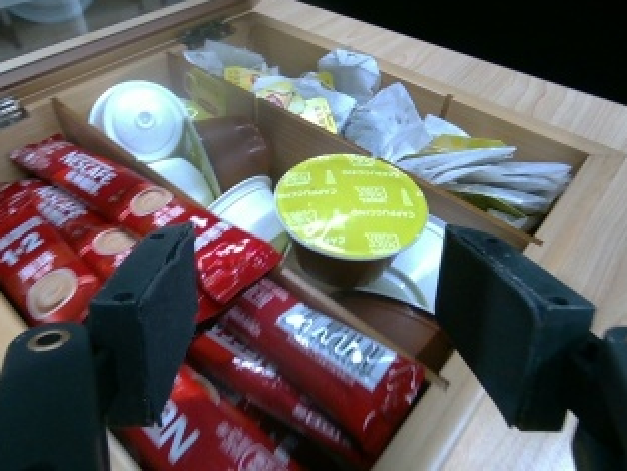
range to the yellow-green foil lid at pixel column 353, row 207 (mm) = 148
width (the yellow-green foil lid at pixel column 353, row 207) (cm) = 5.1
